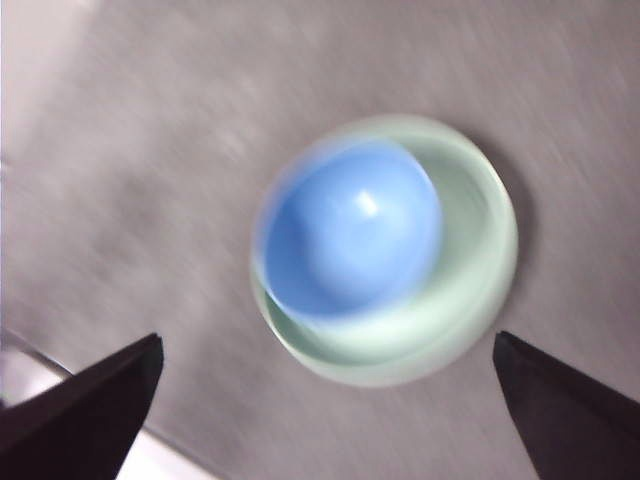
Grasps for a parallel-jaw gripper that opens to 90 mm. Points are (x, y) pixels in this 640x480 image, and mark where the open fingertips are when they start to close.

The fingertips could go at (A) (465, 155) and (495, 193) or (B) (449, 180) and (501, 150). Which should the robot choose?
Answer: B

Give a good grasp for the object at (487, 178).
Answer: [[459, 184], [502, 157]]

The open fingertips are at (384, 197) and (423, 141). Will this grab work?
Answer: Yes

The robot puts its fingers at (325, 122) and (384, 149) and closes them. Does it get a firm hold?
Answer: No

